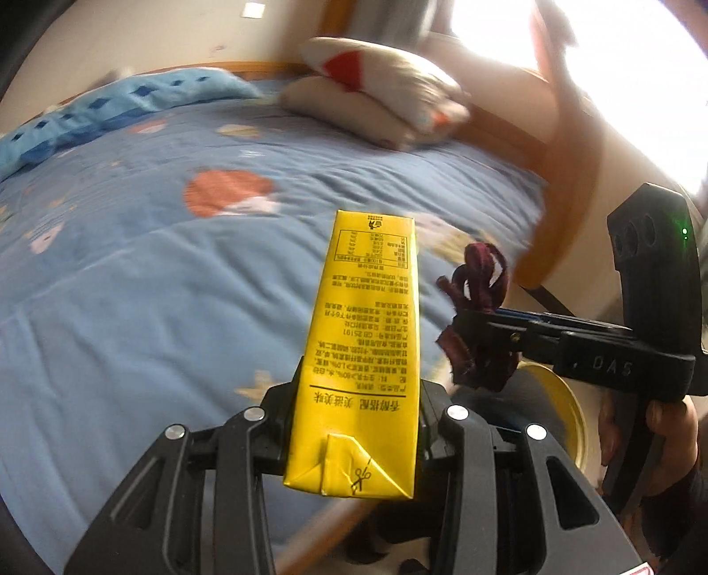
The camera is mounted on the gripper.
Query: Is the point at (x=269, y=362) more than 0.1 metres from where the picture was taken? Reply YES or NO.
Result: YES
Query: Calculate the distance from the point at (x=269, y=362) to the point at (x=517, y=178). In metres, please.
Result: About 0.875 metres
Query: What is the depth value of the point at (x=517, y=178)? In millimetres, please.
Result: About 697 millimetres
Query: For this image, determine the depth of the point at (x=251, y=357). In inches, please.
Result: About 7.8 inches
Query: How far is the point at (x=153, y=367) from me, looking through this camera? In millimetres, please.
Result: About 160 millimetres
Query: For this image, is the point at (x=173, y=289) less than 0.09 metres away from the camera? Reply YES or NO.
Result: NO
